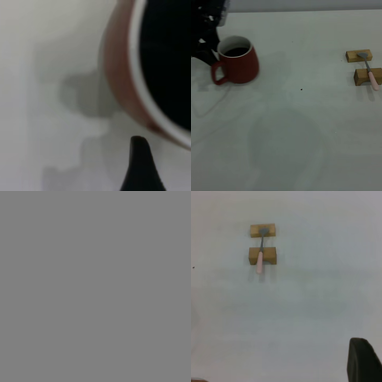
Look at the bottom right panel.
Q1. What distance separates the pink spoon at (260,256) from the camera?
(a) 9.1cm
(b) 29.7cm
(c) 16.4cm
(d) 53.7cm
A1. d

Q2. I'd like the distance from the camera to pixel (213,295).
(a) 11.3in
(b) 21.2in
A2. b

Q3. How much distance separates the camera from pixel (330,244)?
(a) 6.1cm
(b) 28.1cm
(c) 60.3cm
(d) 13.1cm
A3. c

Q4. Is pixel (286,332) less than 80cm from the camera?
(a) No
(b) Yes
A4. b

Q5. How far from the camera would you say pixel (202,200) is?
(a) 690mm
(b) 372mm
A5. a

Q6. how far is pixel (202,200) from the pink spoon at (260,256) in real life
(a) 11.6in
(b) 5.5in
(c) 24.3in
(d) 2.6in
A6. a

